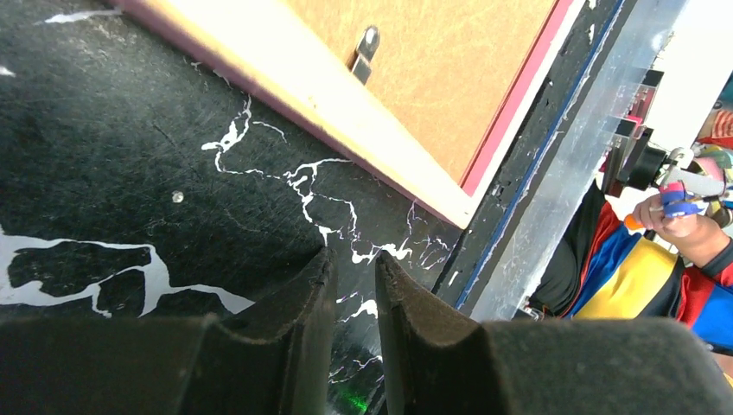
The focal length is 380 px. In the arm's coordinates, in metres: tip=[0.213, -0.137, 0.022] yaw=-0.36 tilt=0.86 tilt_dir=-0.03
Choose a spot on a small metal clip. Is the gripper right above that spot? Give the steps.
Small metal clip: at (367, 45)
Where the gripper would land: (339, 246)
Offset right in the picture ≈ 0.012 m
Offset up in the picture ≈ 0.075 m
Picture right, in the arm's axes = (cos(yaw), sin(yaw)) = (cos(-0.36), sin(-0.36)) = (0.936, -0.352)
Picture up, in the arm's axes = (-sin(yaw), cos(yaw)) = (0.352, 0.936)
Move = offset right × picture right + offset up × picture up = 0.012 × (0.936, -0.352) + 0.075 × (0.352, 0.936) = (0.038, 0.066) m
Target = tip + move = (0.213, -0.137) + (0.038, 0.066) = (0.251, -0.071) m
Length of the move = √(0.038² + 0.066²) = 0.076 m
Lined up (within 0.02 m)? 0.076 ≥ 0.02, so no
